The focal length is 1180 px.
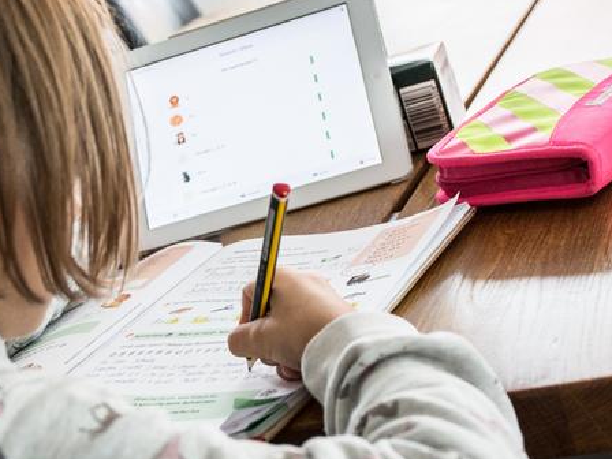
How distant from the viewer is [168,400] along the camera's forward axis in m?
0.75

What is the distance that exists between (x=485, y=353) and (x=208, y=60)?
568 millimetres

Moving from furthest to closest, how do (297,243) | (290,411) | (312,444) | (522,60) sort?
(522,60)
(297,243)
(290,411)
(312,444)

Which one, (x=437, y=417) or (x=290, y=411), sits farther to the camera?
(x=290, y=411)

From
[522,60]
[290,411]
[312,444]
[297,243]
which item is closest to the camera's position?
[312,444]

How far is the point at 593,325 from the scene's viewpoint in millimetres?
695

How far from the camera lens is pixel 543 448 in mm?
675

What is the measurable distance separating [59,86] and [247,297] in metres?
0.25

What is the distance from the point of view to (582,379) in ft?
2.11

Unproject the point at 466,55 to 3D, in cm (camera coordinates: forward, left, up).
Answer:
(152, -21, 22)

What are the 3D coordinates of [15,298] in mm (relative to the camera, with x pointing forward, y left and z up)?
(689, 171, -41)

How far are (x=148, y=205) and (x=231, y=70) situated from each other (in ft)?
0.52

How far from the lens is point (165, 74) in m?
1.19

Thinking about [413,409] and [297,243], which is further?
[297,243]

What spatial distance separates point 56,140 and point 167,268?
17.7 inches

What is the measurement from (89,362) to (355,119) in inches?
15.8

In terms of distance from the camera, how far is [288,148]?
1.15 meters

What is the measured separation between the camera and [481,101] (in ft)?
4.15

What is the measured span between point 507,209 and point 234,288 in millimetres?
225

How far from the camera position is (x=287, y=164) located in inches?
45.0

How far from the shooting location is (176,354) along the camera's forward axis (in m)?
0.84

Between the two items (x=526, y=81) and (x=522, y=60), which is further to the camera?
(x=522, y=60)

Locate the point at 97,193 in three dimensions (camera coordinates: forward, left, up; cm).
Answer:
(67, 12, 2)
